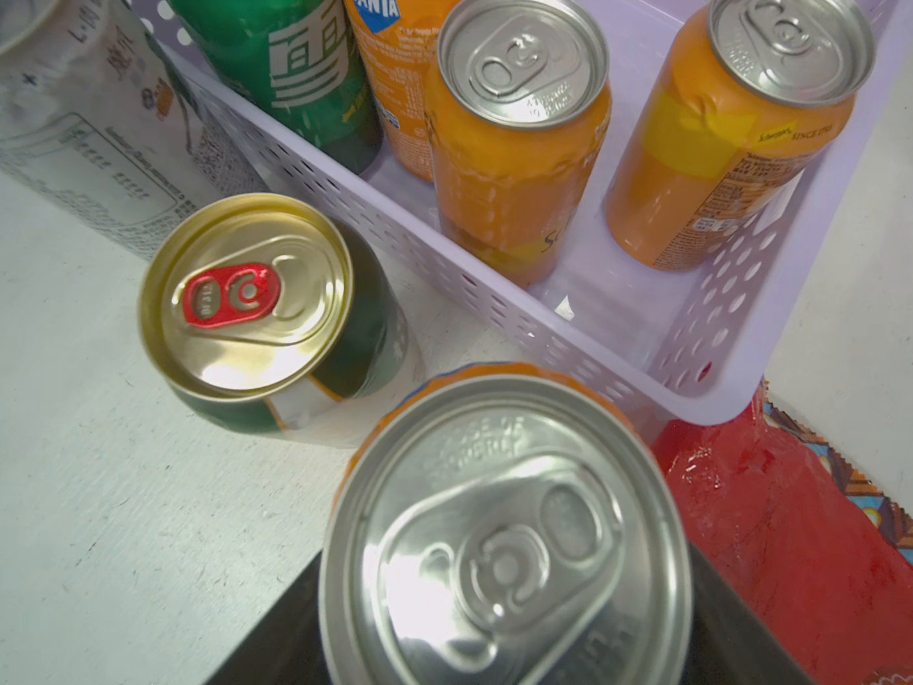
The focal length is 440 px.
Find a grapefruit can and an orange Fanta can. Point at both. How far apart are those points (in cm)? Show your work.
Grapefruit can: pixel (769, 64), depth ≈ 14.2 cm
Orange Fanta can: pixel (517, 83), depth ≈ 13.6 cm
Difference in the image plane ≈ 8.1 cm
Depth difference = 14.2 - 13.6 = 0.6 cm
Straight-line distance = √(difference in the image plane² + depth difference²) = √(8.1² + 0.6²) = 8.1 cm
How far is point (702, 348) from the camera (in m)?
0.181
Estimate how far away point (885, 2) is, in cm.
21.8
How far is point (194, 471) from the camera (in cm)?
20.8
